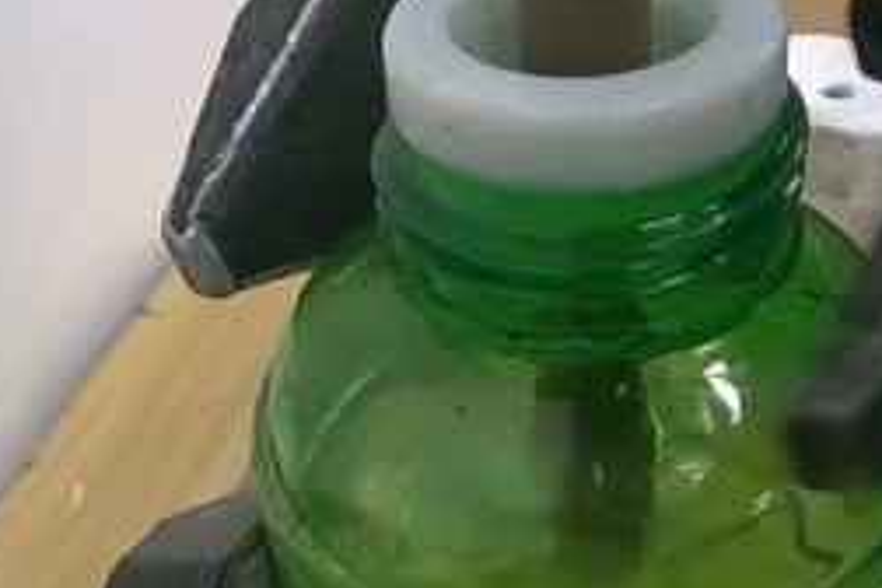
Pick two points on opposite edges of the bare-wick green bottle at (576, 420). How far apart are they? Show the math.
Real size ≈ 3.3 cm
Endpoints: (268, 521), (823, 340)
Apparent size = sqrt((823 - 268)^2 + (521 - 340)^2) = 584 px
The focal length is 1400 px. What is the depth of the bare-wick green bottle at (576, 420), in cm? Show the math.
Depth = focal length * real size / apparent size = 1400 * 3.3 / 584 = 7.9 cm
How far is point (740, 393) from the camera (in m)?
0.074
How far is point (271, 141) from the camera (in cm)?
8.8
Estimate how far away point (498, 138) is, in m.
0.067
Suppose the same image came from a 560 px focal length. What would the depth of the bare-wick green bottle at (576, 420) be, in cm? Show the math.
Depth = focal length * real size / apparent size = 560 * 3.3 / 584 = 3.2 cm
